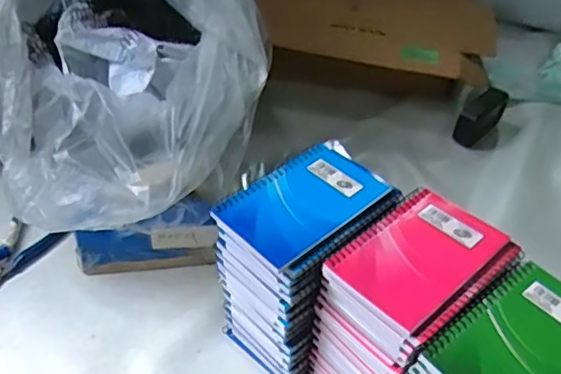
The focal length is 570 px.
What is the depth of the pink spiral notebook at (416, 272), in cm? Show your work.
Edge pixels: (363, 304), (462, 208)
Physical span ≈ 10.7 cm
Span in pixels = √((462 - 363)² + (304 - 208)²) = 138 px
Distance from the camera = focal length · physical span / span in pixels = 570 · 10.7 / 138 = 44.2 cm
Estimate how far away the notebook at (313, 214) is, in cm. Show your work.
Edge pixels: (212, 217), (391, 187)
Physical span ≈ 15.0 cm
Span in pixels = √((391 - 212)² + (217 - 187)²) = 181 px
Distance from the camera = focal length · physical span / span in pixels = 570 · 15.0 / 181 = 47.2 cm
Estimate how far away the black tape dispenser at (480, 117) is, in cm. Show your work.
Edge pixels: (494, 87), (464, 146)
Physical span ≈ 9.2 cm
Span in pixels = √((494 - 464)² + (146 - 87)²) = 66 px
Distance from the camera = focal length · physical span / span in pixels = 570 · 9.2 / 66 = 79.5 cm
